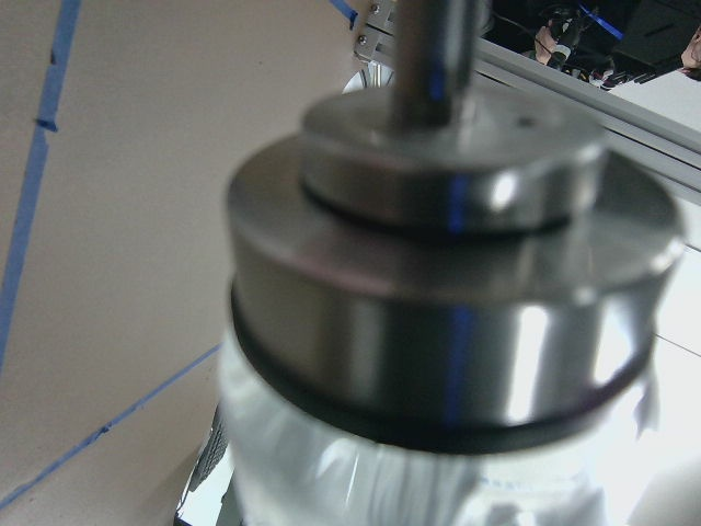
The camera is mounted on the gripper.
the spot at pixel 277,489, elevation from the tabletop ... 165 mm
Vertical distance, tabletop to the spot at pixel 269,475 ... 158 mm
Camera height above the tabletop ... 181 mm
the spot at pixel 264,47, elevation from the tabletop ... 0 mm
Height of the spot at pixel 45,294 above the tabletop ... 0 mm
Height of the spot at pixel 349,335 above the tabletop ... 162 mm
